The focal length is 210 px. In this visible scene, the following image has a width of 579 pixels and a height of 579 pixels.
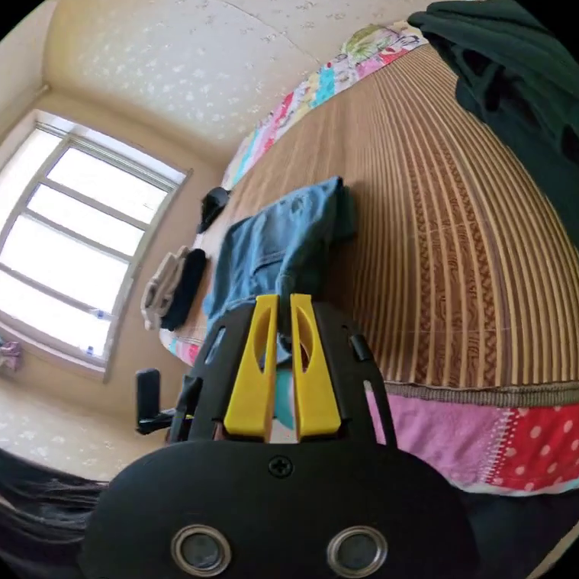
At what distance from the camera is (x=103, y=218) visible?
1.270 m

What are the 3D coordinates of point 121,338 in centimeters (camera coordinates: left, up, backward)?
(114.5, -31.9, -116.5)

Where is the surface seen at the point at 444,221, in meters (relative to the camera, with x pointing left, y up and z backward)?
(-0.147, 0.066, -0.168)

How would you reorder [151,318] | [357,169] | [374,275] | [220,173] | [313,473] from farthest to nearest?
[220,173] → [151,318] → [357,169] → [374,275] → [313,473]

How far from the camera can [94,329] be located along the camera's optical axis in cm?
113.3

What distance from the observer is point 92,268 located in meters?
1.193

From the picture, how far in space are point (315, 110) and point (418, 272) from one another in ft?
2.412

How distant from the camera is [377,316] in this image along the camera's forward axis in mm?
189

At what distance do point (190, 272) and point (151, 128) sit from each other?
178.1 cm

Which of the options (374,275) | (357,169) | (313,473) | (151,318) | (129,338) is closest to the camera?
(313,473)

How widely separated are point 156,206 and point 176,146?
589 mm

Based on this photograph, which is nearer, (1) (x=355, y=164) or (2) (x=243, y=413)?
(2) (x=243, y=413)

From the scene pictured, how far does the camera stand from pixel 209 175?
1.676 m

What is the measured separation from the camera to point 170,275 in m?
0.704

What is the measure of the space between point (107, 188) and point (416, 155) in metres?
2.131

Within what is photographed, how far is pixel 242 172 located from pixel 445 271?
1085mm

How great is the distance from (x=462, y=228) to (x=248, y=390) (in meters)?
0.209

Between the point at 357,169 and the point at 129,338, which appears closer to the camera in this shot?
the point at 357,169

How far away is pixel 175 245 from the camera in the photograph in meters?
1.469

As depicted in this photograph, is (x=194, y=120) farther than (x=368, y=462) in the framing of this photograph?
Yes

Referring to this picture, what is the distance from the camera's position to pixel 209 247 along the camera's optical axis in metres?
0.853

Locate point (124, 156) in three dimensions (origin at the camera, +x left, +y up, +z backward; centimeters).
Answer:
(143.6, 120.9, -133.9)

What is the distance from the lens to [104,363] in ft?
3.536
